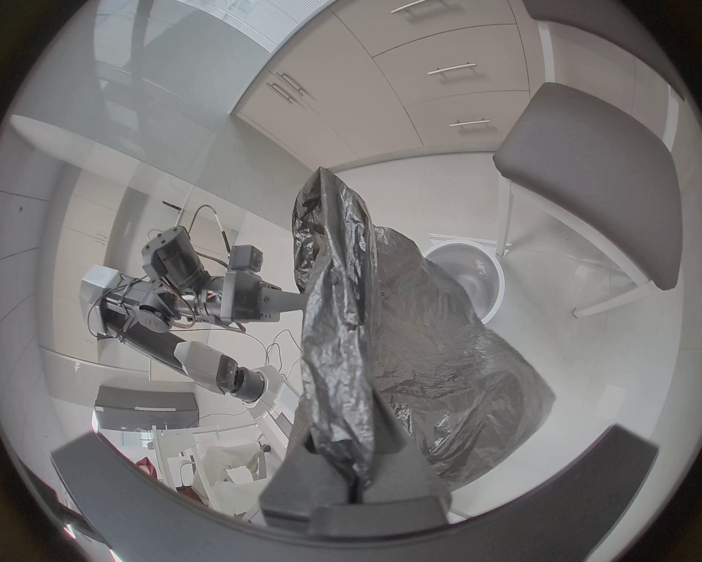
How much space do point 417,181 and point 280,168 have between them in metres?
0.820

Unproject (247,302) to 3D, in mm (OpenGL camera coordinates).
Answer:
(-103, -22, -175)

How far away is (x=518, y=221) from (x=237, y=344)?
82.30 inches

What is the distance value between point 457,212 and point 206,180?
3.919 ft

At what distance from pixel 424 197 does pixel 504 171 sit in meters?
0.596

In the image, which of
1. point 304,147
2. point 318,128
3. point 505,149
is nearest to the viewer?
point 505,149

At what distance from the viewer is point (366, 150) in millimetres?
868

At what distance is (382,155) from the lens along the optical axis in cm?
93.6

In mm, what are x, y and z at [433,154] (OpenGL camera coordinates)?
(420, 637, -795)

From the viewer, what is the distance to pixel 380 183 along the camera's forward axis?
0.965m

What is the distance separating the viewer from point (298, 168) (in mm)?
1125

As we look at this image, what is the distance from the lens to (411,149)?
0.813m

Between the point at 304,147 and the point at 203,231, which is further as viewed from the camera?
the point at 203,231

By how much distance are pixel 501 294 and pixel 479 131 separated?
0.639 m

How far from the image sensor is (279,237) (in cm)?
151.5

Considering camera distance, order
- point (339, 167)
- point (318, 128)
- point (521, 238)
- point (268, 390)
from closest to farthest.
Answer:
point (268, 390), point (521, 238), point (318, 128), point (339, 167)

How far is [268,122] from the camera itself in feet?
2.574

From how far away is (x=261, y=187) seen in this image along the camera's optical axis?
3.238 ft

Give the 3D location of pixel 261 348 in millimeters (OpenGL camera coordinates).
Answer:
(-650, -492, -1268)

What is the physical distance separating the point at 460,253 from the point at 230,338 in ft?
6.581

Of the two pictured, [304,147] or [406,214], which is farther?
[304,147]

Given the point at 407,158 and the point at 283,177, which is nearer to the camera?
the point at 407,158

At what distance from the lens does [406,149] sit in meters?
0.771
